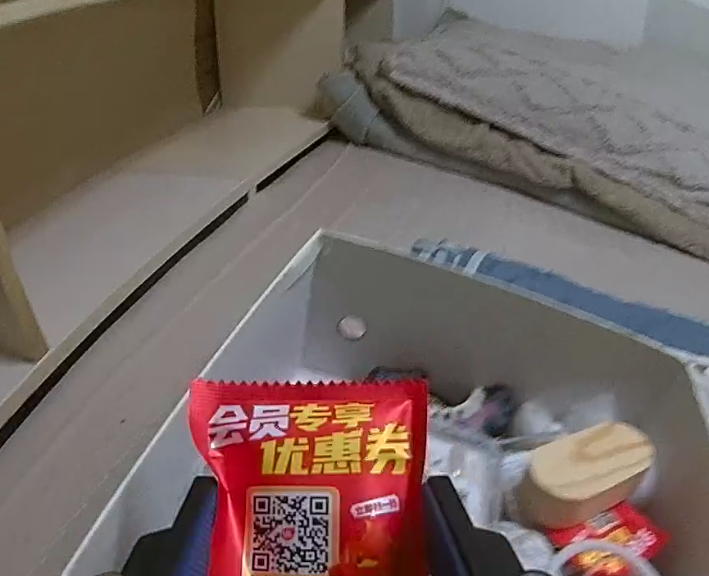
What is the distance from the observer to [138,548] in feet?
0.263

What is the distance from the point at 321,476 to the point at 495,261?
0.451m

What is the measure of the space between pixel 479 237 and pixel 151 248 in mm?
377

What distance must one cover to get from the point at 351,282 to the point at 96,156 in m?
0.523

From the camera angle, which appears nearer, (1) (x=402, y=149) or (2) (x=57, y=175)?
(2) (x=57, y=175)

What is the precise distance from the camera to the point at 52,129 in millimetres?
553

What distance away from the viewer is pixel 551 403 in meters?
0.322

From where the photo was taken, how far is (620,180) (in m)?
0.687

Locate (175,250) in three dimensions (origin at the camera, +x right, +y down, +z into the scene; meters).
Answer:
(-0.180, -0.042, 0.490)

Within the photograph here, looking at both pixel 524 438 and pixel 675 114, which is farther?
pixel 675 114

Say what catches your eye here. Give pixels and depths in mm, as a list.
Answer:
- red packet (315, 499): 111 mm

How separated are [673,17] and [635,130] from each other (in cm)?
44.1

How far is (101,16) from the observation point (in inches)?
22.67

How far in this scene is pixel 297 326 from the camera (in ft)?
1.069

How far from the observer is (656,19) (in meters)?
0.835

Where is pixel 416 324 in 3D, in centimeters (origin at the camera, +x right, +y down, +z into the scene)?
(4.1, 2.4, 33.1)

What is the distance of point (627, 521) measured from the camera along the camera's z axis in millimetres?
227

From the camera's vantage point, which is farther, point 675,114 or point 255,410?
point 675,114
